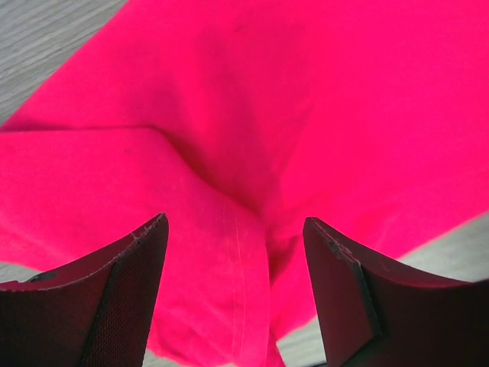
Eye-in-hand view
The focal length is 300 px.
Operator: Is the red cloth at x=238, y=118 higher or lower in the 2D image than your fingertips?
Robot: Higher.
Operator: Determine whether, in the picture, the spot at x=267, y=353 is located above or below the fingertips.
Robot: Below.
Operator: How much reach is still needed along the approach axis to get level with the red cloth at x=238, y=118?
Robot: 6.3 cm.
